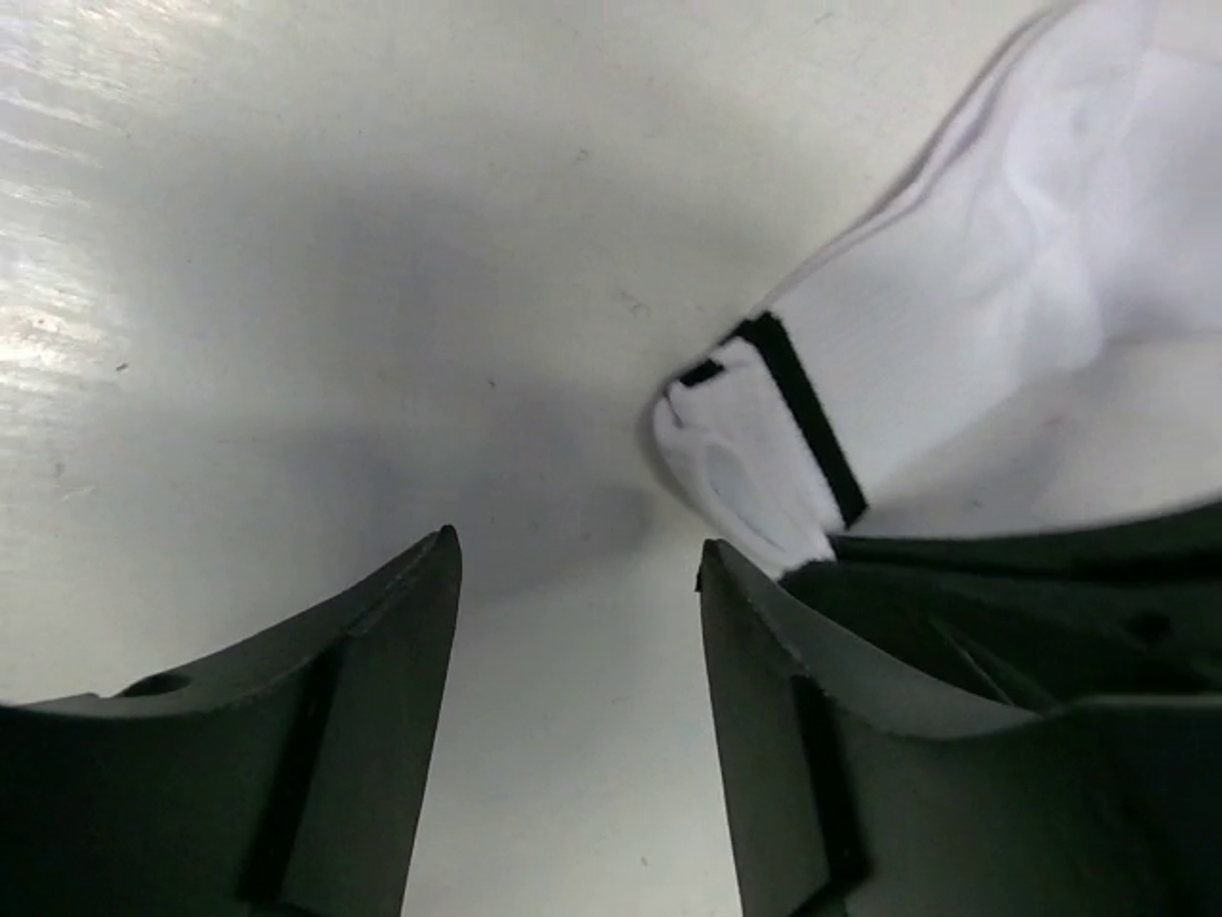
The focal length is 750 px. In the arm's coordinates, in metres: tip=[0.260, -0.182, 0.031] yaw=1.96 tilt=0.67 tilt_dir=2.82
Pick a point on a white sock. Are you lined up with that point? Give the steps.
White sock: at (1054, 228)
Where the gripper would land if lowered vertically: (531, 503)
Error right in the image ≈ 0.158 m
Error up in the image ≈ 0.055 m
Image right, in the arm's axes = (cos(yaw), sin(yaw)) = (cos(1.96), sin(1.96)) = (-0.379, 0.925)
Image up, in the arm's axes = (-sin(yaw), cos(yaw)) = (-0.925, -0.379)
Move = error right × image right + error up × image up = 0.158 × (-0.379, 0.925) + 0.055 × (-0.925, -0.379) = (-0.111, 0.125) m
Goal = tip + move = (0.260, -0.182) + (-0.111, 0.125) = (0.149, -0.057) m
Distance to move = √((-0.111)² + 0.125²) = 0.167 m
Lined up (within 0.02 m)? 0.167 ≥ 0.02, so no
